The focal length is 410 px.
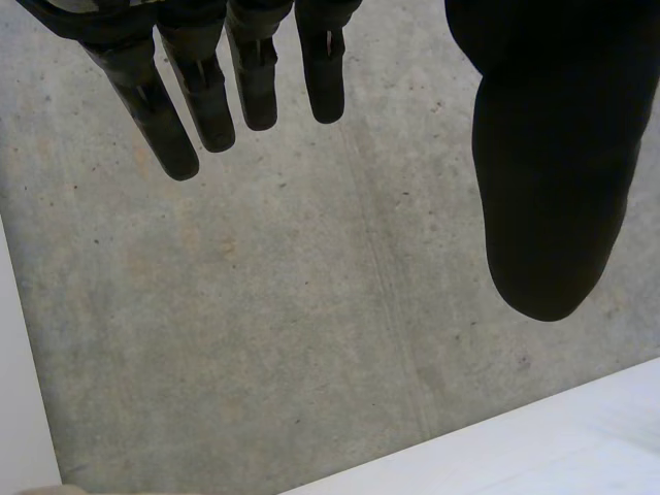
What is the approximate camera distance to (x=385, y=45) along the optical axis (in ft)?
2.441

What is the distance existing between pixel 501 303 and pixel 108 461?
2.313 ft

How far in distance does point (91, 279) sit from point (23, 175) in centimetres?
19.5

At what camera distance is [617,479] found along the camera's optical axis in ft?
1.536

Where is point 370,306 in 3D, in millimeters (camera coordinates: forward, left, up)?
(702, -69, -97)

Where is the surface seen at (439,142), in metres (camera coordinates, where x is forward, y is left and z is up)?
(0.746, -0.201, 0.200)

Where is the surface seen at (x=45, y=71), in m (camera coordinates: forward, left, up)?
(0.645, 0.459, 0.289)

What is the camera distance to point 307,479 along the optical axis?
661mm

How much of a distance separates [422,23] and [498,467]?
0.762 meters

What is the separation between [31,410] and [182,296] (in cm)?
25.8

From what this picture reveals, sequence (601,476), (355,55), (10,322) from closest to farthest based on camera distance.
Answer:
(601,476) < (10,322) < (355,55)

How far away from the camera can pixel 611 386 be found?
0.710 m

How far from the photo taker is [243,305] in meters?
0.669

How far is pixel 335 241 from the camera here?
0.701 meters

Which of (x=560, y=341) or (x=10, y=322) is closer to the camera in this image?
(x=10, y=322)

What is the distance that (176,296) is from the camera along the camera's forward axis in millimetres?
653

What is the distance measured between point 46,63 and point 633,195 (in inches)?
42.93

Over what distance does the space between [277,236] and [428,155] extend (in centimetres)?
31.3

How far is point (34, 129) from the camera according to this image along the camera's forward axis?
2.089 ft

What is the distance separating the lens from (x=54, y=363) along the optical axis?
617mm

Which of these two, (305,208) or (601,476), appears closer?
(601,476)

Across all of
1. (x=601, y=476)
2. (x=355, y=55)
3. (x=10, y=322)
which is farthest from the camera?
(x=355, y=55)
